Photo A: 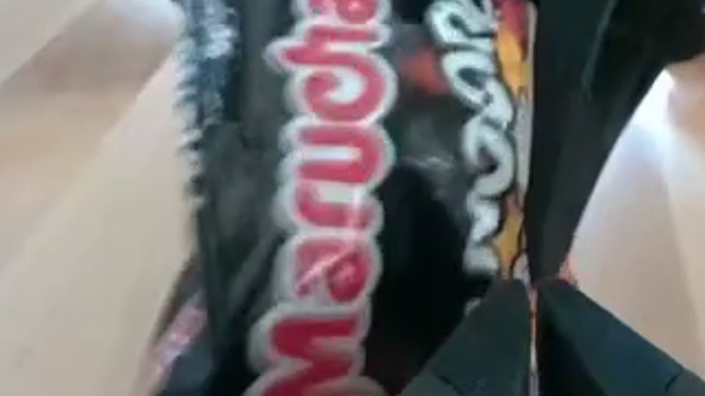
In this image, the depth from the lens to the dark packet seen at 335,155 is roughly 11 centimeters.
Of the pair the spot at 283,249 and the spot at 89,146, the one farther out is the spot at 89,146.
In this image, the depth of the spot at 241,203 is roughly 11 centimeters.
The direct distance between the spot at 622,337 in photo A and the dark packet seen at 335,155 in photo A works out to 5 centimeters.
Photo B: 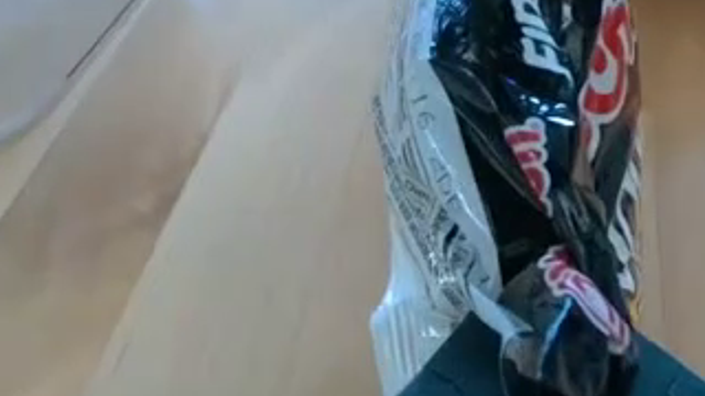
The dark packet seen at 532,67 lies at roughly 9 centimeters from the camera.
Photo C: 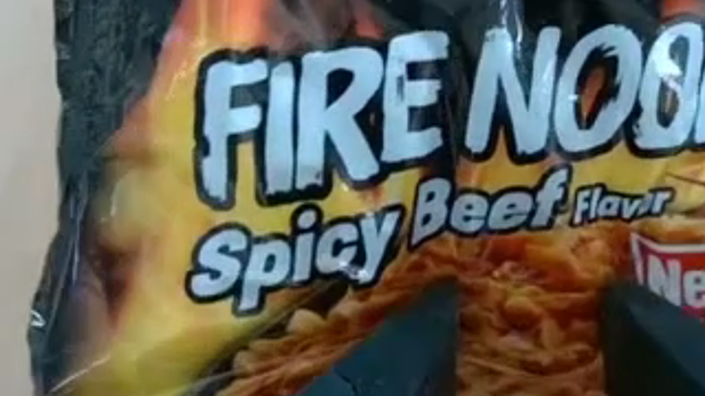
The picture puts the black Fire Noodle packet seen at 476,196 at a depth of 9 centimeters.
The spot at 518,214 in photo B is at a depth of 9 centimeters.
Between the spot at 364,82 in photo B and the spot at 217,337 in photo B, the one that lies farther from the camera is the spot at 364,82 in photo B.
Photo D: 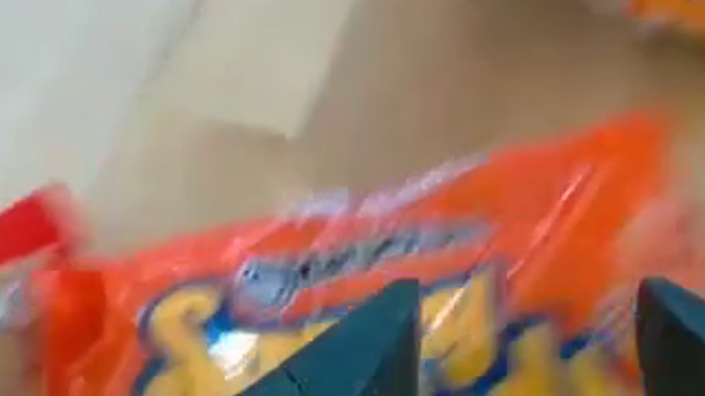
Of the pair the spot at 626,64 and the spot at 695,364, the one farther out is the spot at 626,64.
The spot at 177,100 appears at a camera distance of 21 centimeters.
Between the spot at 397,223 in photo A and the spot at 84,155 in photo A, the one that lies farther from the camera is the spot at 84,155 in photo A.
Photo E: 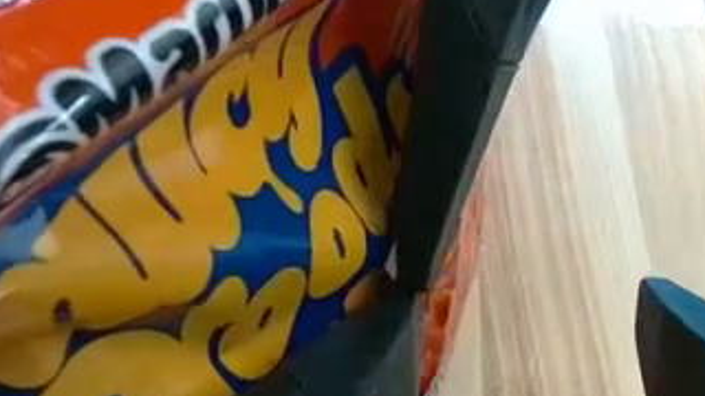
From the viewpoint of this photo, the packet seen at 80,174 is 7 centimeters away.
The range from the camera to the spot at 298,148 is 9 centimeters.
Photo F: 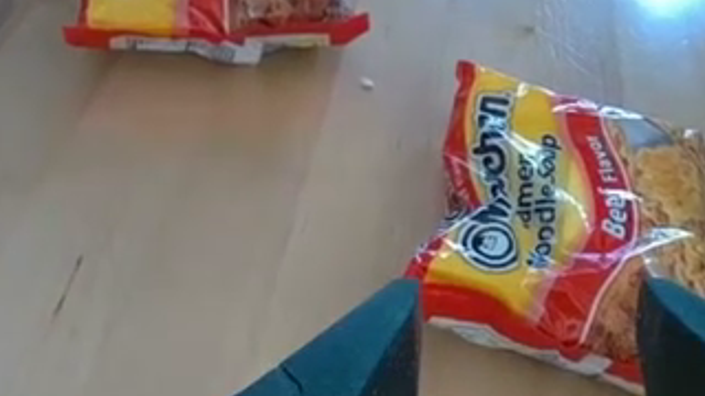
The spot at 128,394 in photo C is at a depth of 9 centimeters.
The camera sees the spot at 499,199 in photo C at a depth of 9 centimeters.
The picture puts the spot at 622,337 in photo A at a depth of 8 centimeters.
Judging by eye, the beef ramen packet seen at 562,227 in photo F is 24 centimeters from the camera.
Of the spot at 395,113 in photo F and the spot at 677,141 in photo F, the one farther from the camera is the spot at 395,113 in photo F.
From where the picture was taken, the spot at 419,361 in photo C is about 8 centimeters away.
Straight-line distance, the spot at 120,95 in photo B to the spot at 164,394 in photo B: 11 centimeters.
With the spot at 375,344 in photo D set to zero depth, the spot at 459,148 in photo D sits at 12 centimeters.
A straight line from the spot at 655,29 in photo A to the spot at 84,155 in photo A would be 21 centimeters long.
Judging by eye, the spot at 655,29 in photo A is 15 centimeters from the camera.
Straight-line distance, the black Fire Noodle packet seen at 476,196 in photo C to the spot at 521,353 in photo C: 2 centimeters.
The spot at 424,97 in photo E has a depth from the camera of 9 centimeters.
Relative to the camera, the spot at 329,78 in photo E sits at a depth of 9 centimeters.
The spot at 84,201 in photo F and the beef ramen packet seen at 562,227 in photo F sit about 18 centimeters from each other.
